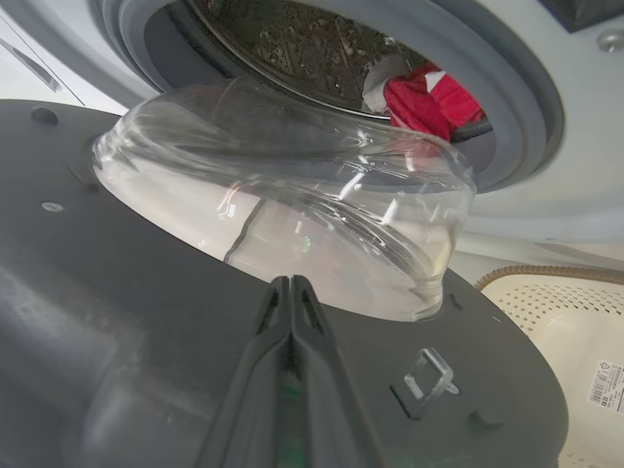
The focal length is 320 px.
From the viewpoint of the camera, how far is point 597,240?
0.28 m

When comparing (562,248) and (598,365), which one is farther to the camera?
(598,365)

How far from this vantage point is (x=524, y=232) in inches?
13.43

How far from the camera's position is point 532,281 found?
444 millimetres

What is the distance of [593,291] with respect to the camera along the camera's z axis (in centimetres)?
39.9

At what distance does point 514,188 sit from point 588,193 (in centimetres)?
4.9

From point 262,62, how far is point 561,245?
35.5 cm

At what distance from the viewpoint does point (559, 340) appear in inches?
18.76

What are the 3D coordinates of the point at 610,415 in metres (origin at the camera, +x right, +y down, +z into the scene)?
(0.358, 0.218, 0.403)

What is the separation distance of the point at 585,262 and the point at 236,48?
0.41 m

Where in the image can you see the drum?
[307, 45]

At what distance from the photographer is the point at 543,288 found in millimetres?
448

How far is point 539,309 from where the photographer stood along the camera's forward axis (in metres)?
0.49

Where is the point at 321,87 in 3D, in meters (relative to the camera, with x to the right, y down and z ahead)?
(0.010, -0.182, 0.399)

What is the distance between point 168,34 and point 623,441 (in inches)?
25.06

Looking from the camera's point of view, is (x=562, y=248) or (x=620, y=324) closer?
(x=562, y=248)

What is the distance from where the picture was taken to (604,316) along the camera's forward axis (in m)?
0.44
